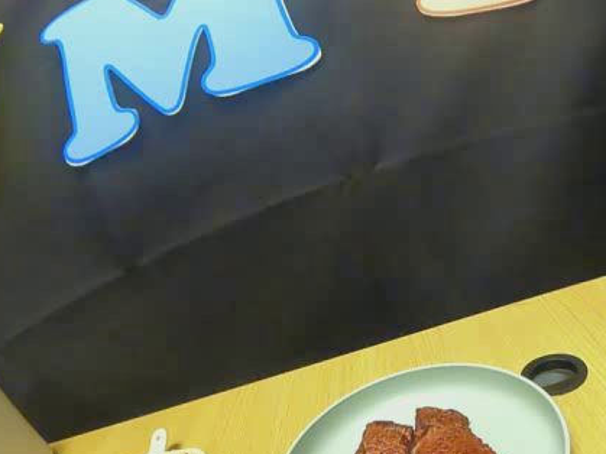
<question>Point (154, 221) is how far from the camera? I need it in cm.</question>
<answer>About 59.7 cm</answer>
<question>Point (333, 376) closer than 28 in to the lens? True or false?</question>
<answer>True</answer>
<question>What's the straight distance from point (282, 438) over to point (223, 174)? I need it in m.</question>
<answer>About 0.359 m</answer>
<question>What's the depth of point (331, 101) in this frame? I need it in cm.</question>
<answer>About 55.8 cm</answer>
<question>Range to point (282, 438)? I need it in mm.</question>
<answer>About 368 mm</answer>
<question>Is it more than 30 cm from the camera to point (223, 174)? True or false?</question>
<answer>True</answer>
